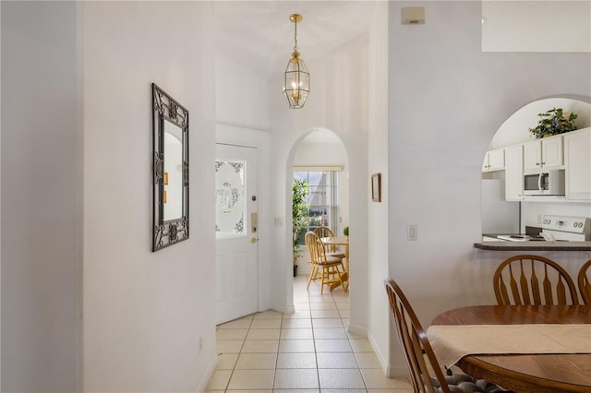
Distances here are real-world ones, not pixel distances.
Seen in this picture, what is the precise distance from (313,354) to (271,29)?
2954 millimetres

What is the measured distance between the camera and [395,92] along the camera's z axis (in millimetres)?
2740

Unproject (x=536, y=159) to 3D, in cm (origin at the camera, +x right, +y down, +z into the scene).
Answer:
(269, -42, 403)

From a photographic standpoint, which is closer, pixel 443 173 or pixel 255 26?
pixel 443 173

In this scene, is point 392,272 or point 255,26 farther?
point 255,26

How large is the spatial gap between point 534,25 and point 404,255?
2482 millimetres

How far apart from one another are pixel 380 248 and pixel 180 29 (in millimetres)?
2166

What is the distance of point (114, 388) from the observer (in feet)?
4.24

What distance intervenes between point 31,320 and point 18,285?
0.36 ft

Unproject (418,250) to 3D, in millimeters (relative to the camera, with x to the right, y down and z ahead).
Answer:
(930, 408, 2721)

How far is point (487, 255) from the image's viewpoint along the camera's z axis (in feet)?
8.83

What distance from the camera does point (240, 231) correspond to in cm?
426

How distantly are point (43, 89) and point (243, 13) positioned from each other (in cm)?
235

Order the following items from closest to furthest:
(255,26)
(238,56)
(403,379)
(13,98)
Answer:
1. (13,98)
2. (403,379)
3. (255,26)
4. (238,56)

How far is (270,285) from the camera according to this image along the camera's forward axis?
4461mm

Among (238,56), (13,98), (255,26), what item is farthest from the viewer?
(238,56)

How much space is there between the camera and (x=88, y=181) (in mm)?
1114

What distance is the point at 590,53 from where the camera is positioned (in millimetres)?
2672

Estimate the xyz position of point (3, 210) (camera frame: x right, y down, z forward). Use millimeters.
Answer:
(-859, 42, 1060)

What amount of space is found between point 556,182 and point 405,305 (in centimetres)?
318

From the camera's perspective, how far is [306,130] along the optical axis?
414 centimetres

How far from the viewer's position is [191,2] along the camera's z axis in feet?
7.41

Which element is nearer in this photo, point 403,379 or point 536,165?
point 403,379
